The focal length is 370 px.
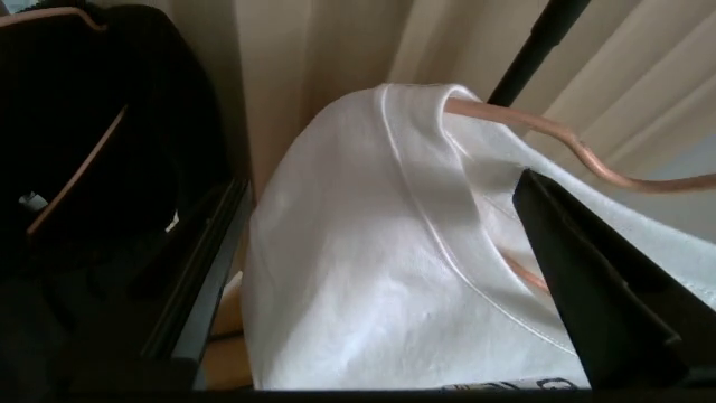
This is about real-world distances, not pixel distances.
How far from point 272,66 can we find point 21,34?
0.272 metres

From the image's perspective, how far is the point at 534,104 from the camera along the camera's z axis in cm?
63.6

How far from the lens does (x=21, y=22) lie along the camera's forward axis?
0.249m

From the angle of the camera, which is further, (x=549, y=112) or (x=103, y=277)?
(x=549, y=112)

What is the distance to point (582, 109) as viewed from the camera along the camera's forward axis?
67.5 centimetres

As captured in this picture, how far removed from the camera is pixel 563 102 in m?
0.648

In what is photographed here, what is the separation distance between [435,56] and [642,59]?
0.362 meters

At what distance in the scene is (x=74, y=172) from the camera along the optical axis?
0.987ft

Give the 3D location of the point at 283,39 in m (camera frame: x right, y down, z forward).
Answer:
(-0.090, -0.206, 0.457)

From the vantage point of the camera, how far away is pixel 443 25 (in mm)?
477

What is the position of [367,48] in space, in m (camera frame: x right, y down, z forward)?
(0.018, -0.208, 0.490)

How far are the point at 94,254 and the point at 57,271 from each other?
25 mm

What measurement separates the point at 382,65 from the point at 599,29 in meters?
0.319

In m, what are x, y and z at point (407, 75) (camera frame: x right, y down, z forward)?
(0.080, -0.189, 0.541)

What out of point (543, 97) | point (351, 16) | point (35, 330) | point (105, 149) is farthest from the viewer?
point (543, 97)

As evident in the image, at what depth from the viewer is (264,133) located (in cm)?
58.8

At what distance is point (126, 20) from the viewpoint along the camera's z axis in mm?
315

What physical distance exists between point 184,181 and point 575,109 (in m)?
0.680

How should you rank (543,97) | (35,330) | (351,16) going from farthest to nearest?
1. (543,97)
2. (351,16)
3. (35,330)

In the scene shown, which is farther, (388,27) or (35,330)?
(388,27)

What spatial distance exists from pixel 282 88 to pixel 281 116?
5.7cm

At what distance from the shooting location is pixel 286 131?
0.602m

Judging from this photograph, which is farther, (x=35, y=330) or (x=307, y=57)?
(x=307, y=57)
